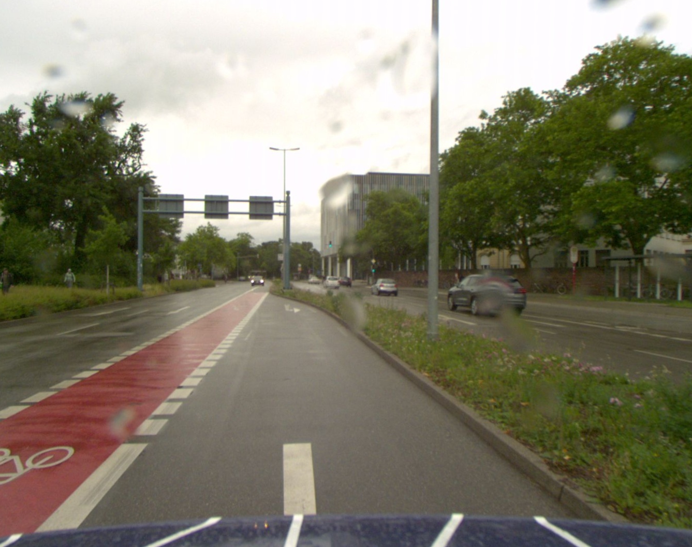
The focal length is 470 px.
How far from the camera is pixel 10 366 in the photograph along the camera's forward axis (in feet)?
28.0

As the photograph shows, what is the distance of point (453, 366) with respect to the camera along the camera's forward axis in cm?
766

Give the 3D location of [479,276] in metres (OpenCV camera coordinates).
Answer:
(13.56, 0.31, 50.88)

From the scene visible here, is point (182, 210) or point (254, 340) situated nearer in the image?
point (254, 340)

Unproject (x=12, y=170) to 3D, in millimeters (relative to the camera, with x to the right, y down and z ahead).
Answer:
(-26961, -8296, 35421)

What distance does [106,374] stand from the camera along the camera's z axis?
7846 millimetres

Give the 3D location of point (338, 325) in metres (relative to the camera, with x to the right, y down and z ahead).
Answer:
(-0.35, 1.67, 15.23)

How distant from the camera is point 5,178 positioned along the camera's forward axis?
3559cm

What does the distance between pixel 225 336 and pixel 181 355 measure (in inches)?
120

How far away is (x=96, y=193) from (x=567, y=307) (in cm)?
3567

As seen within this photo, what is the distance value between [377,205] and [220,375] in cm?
7180

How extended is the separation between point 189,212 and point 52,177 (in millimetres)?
14889

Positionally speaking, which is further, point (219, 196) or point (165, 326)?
point (219, 196)

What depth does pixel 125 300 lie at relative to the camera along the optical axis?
2707 cm

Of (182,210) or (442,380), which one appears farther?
(182,210)

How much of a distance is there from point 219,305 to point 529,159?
90.2ft

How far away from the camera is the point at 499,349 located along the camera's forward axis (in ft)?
28.7

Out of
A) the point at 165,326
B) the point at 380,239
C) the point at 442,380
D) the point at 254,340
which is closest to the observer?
the point at 442,380

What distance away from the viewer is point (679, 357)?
417 inches

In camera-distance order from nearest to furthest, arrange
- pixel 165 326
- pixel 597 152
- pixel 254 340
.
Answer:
1. pixel 254 340
2. pixel 165 326
3. pixel 597 152

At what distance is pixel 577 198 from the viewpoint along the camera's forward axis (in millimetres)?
34475

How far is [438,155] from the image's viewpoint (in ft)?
31.6

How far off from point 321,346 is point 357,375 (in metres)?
3.25
